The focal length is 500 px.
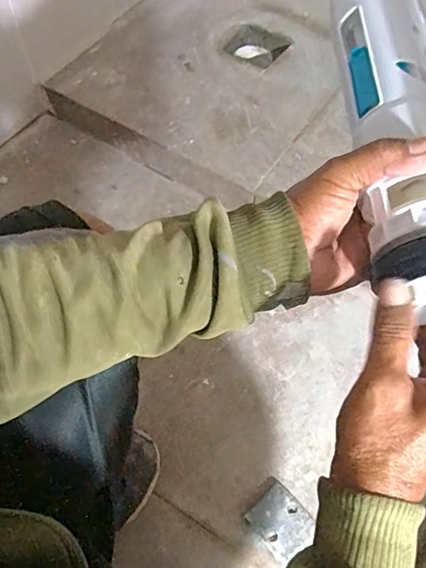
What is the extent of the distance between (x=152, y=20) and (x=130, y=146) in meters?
0.345

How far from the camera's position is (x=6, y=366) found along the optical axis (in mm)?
315

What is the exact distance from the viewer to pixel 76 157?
103.3 cm

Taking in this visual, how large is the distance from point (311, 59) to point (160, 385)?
0.764 metres

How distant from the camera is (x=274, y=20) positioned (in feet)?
3.797

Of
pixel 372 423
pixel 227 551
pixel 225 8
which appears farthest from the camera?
pixel 225 8

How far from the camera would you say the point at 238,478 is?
718 millimetres

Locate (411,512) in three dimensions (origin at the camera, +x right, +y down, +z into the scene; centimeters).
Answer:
(11.1, 12.7, 27.1)

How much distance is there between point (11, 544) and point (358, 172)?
32.8cm

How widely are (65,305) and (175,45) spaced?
94.2 cm

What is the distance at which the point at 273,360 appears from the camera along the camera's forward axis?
0.826 meters

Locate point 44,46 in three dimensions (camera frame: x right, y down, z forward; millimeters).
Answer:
(-328, -460, 1010)

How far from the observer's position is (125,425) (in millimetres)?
439

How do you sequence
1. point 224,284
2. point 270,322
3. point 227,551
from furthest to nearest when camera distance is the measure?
1. point 270,322
2. point 227,551
3. point 224,284

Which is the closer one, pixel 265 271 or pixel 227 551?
pixel 265 271

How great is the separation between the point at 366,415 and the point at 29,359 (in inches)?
8.22

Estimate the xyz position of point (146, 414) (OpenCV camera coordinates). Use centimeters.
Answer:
(-10.3, 20.3, 76.3)

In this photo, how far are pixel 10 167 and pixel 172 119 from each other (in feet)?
1.109

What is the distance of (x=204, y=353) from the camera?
0.815 m

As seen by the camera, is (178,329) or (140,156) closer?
(178,329)

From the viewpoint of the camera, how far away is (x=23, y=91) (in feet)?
3.311

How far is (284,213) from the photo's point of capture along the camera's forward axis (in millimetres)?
346
